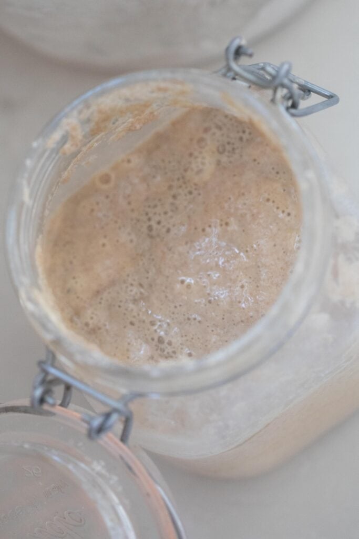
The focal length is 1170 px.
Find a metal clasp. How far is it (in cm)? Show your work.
Position in the image: (276, 80)
Edges: (225, 54), (332, 106)
Size in pixels = √((332 - 225)² + (106 - 54)²) = 119 px
Actual size ≈ 3.7 cm
Distance = focal length × actual size / size in pixels = 1170 × 3.7 / 119 = 36.4 cm
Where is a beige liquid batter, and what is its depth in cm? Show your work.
Position in the image: (175, 241)
Edges: (69, 328), (283, 155)
Size in pixels = √((283 - 69)² + (328 - 155)²) = 275 px
Actual size ≈ 9.4 cm
Distance = focal length × actual size / size in pixels = 1170 × 9.4 / 275 = 40.0 cm
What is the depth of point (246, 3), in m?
0.427
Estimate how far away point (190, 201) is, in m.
0.405
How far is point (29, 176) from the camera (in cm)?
36.5
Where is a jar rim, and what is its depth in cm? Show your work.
Position in the image: (259, 330)
Edges: (63, 362), (313, 152)
Size in pixels = √((313 - 63)² + (362 - 152)²) = 326 px
Actual size ≈ 9.6 cm
Distance = focal length × actual size / size in pixels = 1170 × 9.6 / 326 = 34.5 cm
